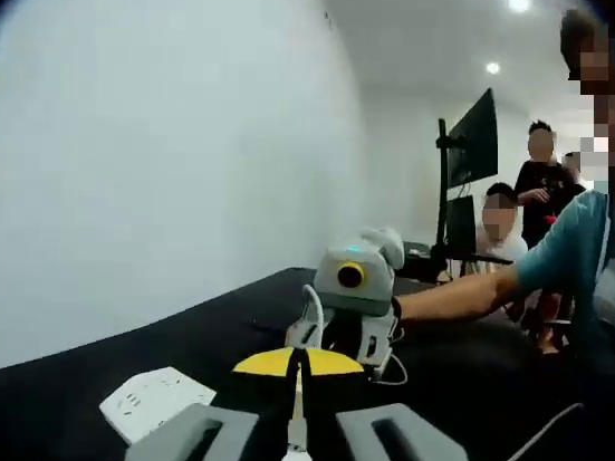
Operator: the depth at the surface at (224, 96)?
A. 454 mm
B. 265 mm
Robot: A
Operator: What's the depth to the surface at (161, 247)?
A. 2699 mm
B. 1367 mm
C. 351 mm
D. 693 mm
Robot: C
Operator: Measured from the camera, is the surface at (241, 96) farther than the surface at (209, 396)?
A. Yes
B. No
Robot: A
